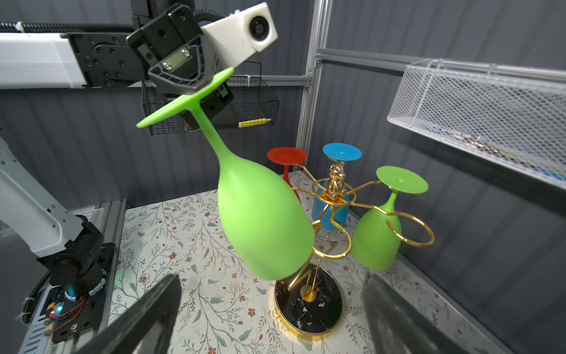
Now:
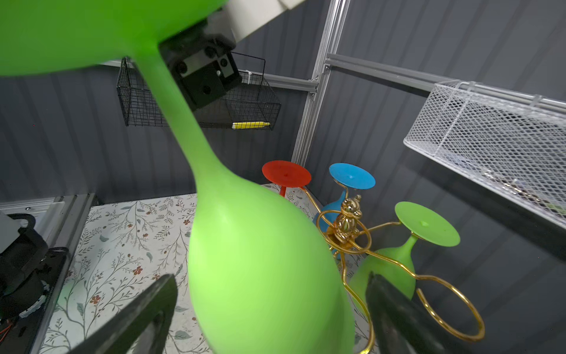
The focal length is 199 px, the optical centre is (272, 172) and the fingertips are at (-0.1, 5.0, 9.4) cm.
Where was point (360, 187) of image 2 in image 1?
[349, 159]
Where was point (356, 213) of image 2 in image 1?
[341, 175]
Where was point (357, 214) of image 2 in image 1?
[341, 176]
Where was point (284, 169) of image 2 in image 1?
[285, 152]
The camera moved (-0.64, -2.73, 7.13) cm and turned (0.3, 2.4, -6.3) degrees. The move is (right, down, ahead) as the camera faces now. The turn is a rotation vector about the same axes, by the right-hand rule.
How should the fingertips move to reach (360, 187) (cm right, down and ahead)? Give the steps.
Match in image 1: (349, 159)
Lens distortion: small
With the camera's turn undone = (349, 159) rotated by (-0.3, -2.4, 6.3) degrees = (340, 168)
Shift in x = 340 − 360 = -20 px
Pixels from centre = 340 − 272 = 68 px
Depth = (focal length × move right − pixels from centre × move ahead) / shift = (199 × (-0.64) − 68 × 7.13) / (-20) = (-127.36 − 484.84) / (-20) = -612.2 / (-20) = 30.6 cm
Right of the camera = (x − centre x) × depth / focal length = (360 − 272) × 30.6 / 199 = 13.5 cm
Down from the camera = (y − centre y) × depth / focal length = (187 − 172) × 30.6 / 199 = 2.3 cm
Offset = (right, down, depth) − fingertips = (13.5, 2.3, 30.6) − (-0.1, 5.0, 9.4) = (13.6, -2.7, 21.2) cm
Between the fingers? no
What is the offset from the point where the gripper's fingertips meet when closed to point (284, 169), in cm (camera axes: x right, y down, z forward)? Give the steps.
Match in image 1: (285, 152)
Lens distortion: small, but non-square pixels can throw off triangulation
Depth ≈ 31.4 cm
Right of the camera = (x − centre x) × depth / focal length = (284 − 272) × 31.4 / 199 = 1.9 cm
Down from the camera = (y − centre y) × depth / focal length = (169 − 172) × 31.4 / 199 = -0.5 cm
Offset = (right, down, depth) − fingertips = (1.9, -0.5, 31.4) − (-0.1, 5.0, 9.4) = (2.0, -5.5, 22.0) cm
Between the fingers? no
